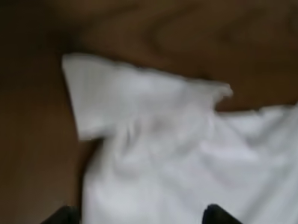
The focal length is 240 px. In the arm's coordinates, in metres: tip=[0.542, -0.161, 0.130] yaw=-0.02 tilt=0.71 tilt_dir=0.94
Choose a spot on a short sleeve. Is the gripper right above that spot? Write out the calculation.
Short sleeve: pixel (133, 101)
Where the gripper would land: (72, 184)
Error right in the picture ≈ 0.054 m
Error up in the picture ≈ 0.079 m
Picture right, in the arm's axes = (cos(yaw), sin(yaw)) = (cos(-0.02), sin(-0.02)) = (1.000, -0.020)
Picture up, in the arm's axes = (-sin(yaw), cos(yaw)) = (0.020, 1.000)
Move = error right × picture right + error up × picture up = 0.054 × (1.000, -0.020) + 0.079 × (0.020, 1.000) = (0.056, 0.078) m
New position = tip + move = (0.542, -0.161) + (0.056, 0.078) = (0.598, -0.083) m
Length of the move = √(0.056² + 0.078²) = 0.096 m
Lined up (within 0.02 m)? 0.096 ≥ 0.02, so no
